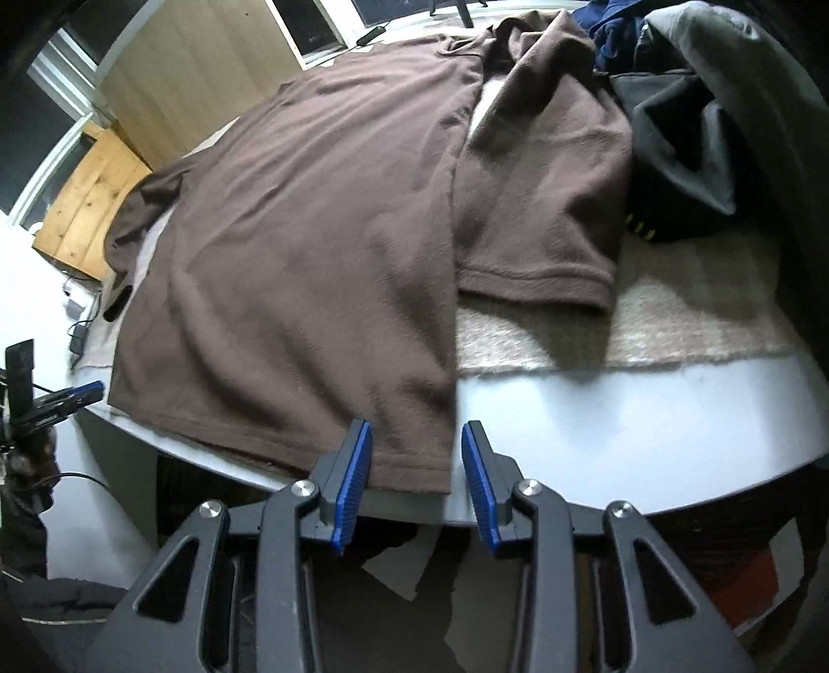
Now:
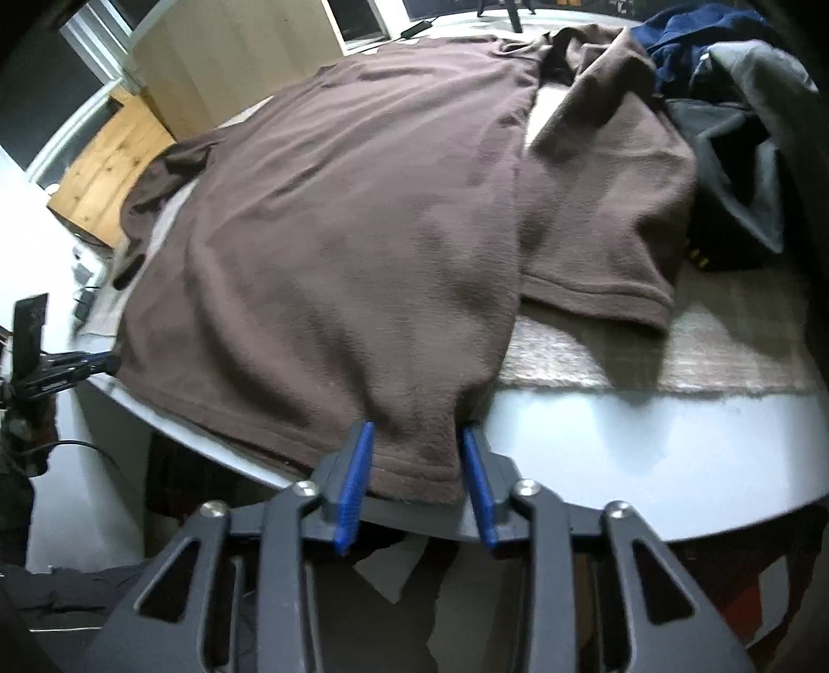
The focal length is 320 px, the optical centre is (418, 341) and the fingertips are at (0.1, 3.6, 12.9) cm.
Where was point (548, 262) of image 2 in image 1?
[486, 255]
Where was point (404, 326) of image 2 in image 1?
[361, 331]
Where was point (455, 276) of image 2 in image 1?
[399, 280]
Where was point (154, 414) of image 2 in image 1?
[153, 435]
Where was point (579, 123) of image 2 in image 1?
[514, 114]
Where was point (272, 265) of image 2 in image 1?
[245, 286]
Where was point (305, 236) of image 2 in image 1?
[271, 256]
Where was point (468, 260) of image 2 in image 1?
[408, 263]
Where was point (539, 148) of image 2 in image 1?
[476, 145]
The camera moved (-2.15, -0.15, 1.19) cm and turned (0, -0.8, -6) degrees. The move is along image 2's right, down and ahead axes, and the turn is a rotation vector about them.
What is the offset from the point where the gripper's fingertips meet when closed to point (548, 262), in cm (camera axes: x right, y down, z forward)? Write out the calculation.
In image 1: (486, 255)
Lens distortion: too large to triangulate
Estimated depth ≈ 13.8 cm
Right of the camera ≈ 6.1 cm
Down from the camera ≈ -3.7 cm
From the fingertips = (right, down, depth) - fingertips = (6.1, -3.7, 13.8) - (0.1, 3.6, 12.9) = (6.0, -7.3, 0.9) cm
Between the fingers? no
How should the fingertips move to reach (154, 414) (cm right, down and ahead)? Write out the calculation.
In image 1: (153, 435)
Lens distortion: too large to triangulate
Estimated depth ≈ 18.5 cm
Right of the camera ≈ -21.1 cm
Down from the camera ≈ 5.9 cm
From the fingertips = (right, down, depth) - fingertips = (-21.1, 5.9, 18.5) - (0.1, 3.6, 12.9) = (-21.2, 2.3, 5.6) cm
Between the fingers? no
